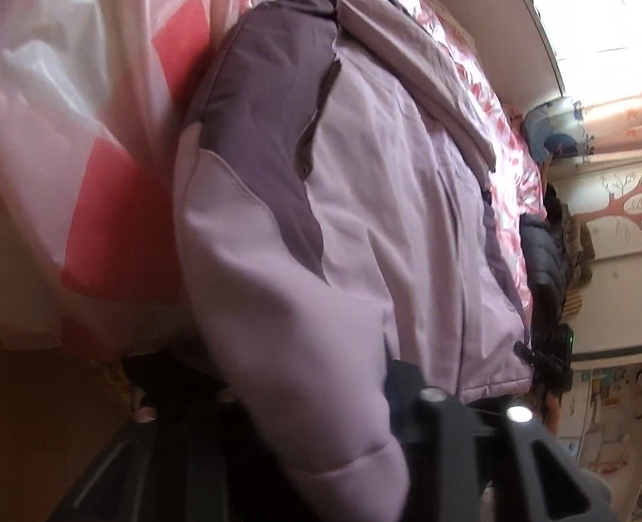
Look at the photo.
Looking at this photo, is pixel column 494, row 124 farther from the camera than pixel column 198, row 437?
yes

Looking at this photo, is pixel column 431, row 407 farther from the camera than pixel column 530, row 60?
no

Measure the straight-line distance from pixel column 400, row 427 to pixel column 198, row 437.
5.4 cm

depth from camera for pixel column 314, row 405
5.9 cm

